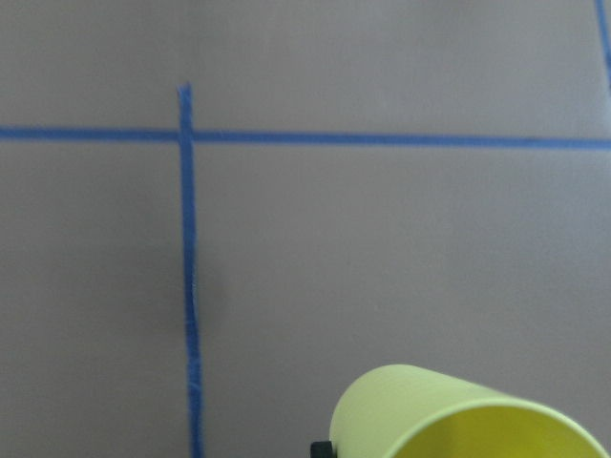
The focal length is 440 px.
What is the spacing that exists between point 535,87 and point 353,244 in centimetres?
22.7

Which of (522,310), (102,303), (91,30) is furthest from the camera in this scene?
(522,310)

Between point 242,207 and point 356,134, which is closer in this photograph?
point 242,207

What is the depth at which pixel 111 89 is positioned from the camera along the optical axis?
330mm

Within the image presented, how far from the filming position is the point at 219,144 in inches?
13.35

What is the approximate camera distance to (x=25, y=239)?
11.96 inches

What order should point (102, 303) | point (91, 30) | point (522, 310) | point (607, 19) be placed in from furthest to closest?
point (607, 19)
point (522, 310)
point (91, 30)
point (102, 303)

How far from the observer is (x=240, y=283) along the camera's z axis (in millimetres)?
326

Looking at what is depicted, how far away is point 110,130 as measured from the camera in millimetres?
326

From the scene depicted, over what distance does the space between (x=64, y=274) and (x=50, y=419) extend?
9.5 cm

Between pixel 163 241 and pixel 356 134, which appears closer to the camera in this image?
pixel 163 241

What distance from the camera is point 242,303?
0.325 m

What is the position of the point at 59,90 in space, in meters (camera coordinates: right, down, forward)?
(-0.179, -0.103, 0.323)

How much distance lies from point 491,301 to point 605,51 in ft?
0.901

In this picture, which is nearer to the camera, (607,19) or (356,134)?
(356,134)

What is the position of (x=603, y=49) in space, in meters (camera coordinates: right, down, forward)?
(0.286, -0.175, 0.423)

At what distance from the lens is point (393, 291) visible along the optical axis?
0.349 metres

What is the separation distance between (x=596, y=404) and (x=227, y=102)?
0.391 meters

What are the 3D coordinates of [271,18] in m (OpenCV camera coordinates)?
(-0.028, -0.174, 0.362)

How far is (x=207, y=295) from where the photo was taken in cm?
32.1

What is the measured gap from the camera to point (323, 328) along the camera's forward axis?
0.333 m

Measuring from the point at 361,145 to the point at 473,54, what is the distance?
138 mm

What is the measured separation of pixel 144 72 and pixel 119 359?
8.31 inches
